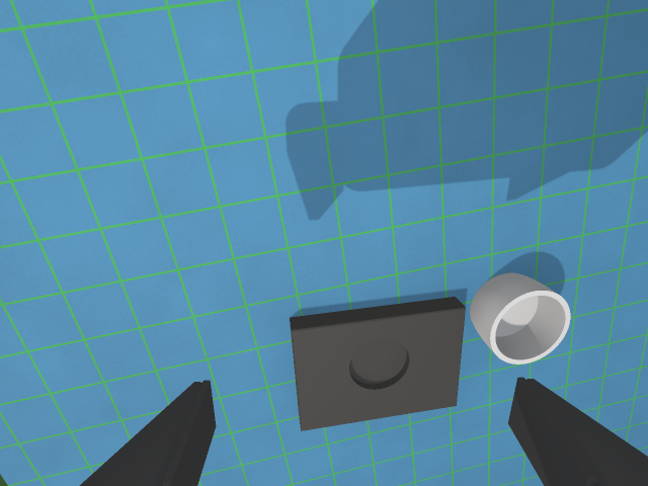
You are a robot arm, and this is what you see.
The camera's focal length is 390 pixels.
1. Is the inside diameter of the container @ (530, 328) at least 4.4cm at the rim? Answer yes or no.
no
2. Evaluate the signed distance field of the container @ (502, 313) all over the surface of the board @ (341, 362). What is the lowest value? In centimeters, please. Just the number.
0.6
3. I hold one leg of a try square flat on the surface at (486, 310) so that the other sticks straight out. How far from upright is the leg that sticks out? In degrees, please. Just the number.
88
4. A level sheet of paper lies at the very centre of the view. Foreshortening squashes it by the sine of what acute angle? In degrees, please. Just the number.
67
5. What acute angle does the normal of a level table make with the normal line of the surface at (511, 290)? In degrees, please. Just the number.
89
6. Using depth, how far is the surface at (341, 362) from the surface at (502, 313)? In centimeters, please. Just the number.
6.8
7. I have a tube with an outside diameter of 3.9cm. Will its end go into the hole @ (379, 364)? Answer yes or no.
no
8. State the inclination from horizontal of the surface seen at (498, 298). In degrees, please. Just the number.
88
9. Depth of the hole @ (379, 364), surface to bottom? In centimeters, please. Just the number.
0.4
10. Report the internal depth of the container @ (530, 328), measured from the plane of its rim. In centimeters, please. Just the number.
1.6
